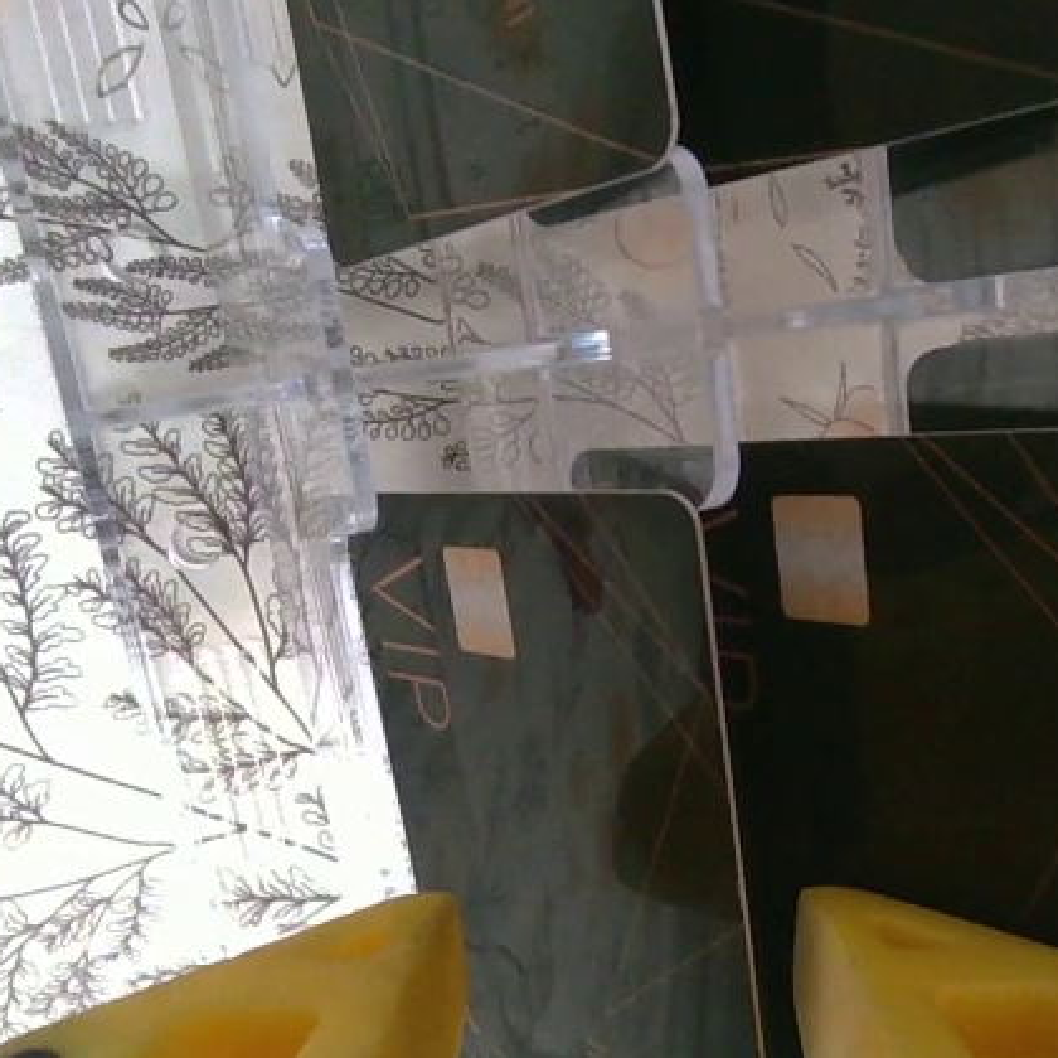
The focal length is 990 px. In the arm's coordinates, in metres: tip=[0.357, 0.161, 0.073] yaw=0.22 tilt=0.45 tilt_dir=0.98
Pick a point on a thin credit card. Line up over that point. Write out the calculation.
Thin credit card: at (537, 625)
Going straight down, the gripper lands at: (602, 894)
Error right in the image ~ -0.004 m
Error up in the image ~ 0.028 m
Image right, in the arm's axes = (cos(yaw), sin(yaw)) = (cos(0.22), sin(0.22)) = (0.976, 0.218)
Image up, in the arm's axes = (-sin(yaw), cos(yaw)) = (-0.218, 0.976)
Move = error right * image right + error up * image up = -0.004 * (0.976, 0.218) + 0.028 * (-0.218, 0.976) = (-0.010, 0.026) m
Goal = tip + move = (0.357, 0.161) + (-0.010, 0.026) = (0.347, 0.187) m
Length of the move = sqrt((-0.010)**2 + 0.026**2) = 0.028 m
Lined up already (within 0.02 m)? 0.028 >= 0.02, so no
